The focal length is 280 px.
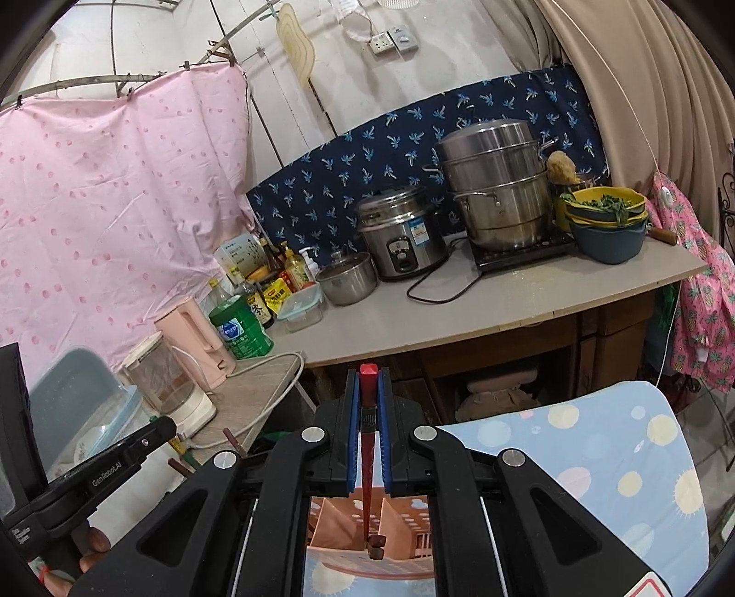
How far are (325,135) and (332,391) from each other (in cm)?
99.3

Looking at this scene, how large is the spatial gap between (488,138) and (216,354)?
867 mm

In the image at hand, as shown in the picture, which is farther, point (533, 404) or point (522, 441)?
point (533, 404)

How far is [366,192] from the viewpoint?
101.5 centimetres

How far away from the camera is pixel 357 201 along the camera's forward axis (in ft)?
3.426

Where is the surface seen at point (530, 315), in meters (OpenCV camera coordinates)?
(0.310, 0.013, 0.486)

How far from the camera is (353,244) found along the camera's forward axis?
1.172 meters

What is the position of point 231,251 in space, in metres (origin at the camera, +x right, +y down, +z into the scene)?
(-0.553, -0.230, 1.032)

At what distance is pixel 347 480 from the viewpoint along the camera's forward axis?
6.1cm

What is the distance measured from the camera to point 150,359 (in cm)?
48.8

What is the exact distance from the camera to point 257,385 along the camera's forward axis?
1.984ft

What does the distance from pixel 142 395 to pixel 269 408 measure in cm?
25.1

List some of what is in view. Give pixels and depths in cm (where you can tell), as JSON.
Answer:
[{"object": "basket", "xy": [330, 519], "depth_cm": 22.9}, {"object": "red chopstick", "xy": [367, 440]}]

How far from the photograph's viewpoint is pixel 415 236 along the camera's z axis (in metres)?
0.785

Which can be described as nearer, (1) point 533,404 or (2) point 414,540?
(2) point 414,540

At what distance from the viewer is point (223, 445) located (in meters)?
0.447

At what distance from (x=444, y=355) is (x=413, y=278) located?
271 mm

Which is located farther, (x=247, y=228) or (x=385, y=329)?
(x=247, y=228)
